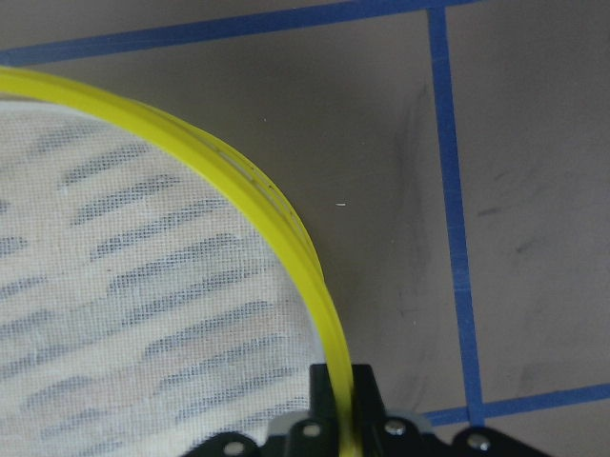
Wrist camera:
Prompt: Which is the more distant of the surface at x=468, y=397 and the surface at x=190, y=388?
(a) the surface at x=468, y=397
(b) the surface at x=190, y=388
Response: a

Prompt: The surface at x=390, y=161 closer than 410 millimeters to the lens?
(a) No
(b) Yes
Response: b

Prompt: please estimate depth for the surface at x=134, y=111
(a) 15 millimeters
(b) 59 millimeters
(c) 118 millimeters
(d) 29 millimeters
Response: c

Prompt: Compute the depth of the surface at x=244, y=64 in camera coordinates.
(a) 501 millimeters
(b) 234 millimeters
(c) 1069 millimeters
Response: b

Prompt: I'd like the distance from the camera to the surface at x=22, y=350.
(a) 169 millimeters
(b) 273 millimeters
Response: a

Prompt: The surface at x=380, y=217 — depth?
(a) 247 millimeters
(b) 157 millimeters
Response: a

